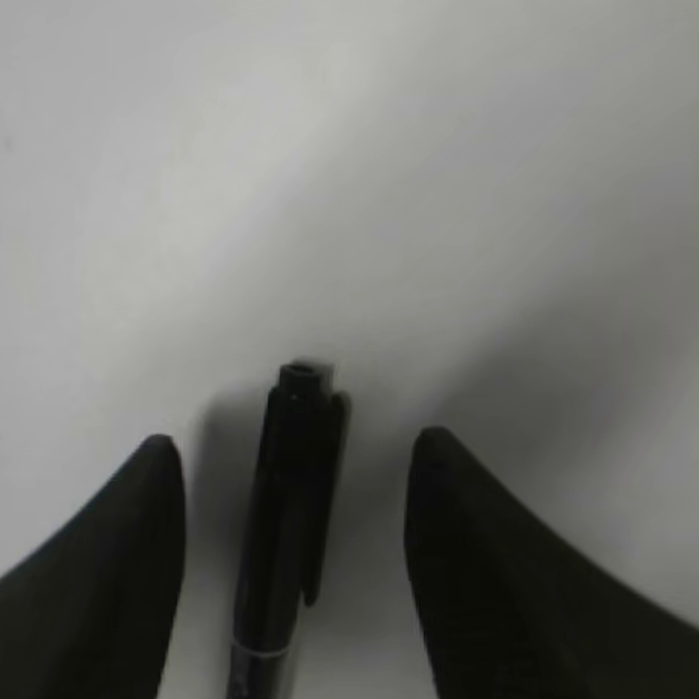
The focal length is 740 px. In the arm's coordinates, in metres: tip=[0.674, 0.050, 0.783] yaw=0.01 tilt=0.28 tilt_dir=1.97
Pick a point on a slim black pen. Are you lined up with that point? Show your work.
Slim black pen: at (285, 531)
Spot straight below the gripper: (300, 477)
Offset right in the picture ≈ -0.003 m
Offset up in the picture ≈ -0.009 m
Picture right, in the arm's axes = (cos(yaw), sin(yaw)) = (cos(0.01), sin(0.01)) = (1.000, 0.010)
Picture up, in the arm's axes = (-sin(yaw), cos(yaw)) = (-0.010, 1.000)
Move = offset right × picture right + offset up × picture up = -0.003 × (1.000, 0.010) + (-0.009) × (-0.010, 1.000) = (-0.003, -0.009) m
Goal = tip + move = (0.674, 0.050) + (-0.003, -0.009) = (0.671, 0.041) m
Distance to move = √((-0.003)² + (-0.009)²) = 0.009 m
Lined up (within 0.02 m)? 0.009 < 0.02, so yes
